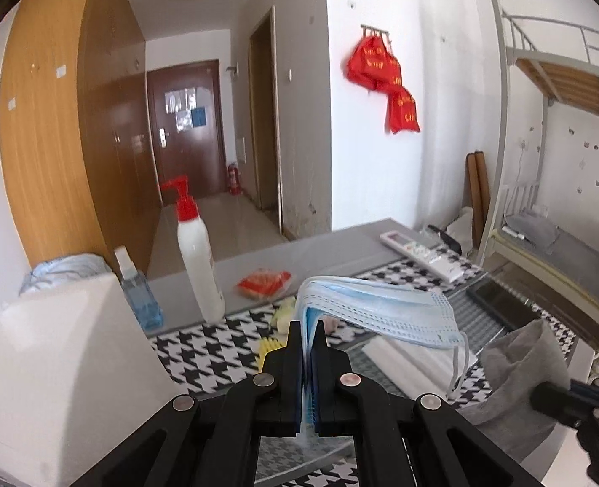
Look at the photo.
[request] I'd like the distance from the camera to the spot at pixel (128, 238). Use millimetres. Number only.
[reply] 1540
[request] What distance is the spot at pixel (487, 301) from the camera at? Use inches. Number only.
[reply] 12.8
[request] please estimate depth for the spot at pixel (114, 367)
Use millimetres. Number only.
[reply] 125
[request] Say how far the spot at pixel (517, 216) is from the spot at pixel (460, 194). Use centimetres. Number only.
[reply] 79.9
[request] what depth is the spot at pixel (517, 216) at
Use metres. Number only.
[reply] 1.183
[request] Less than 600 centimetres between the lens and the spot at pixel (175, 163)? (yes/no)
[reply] Yes.
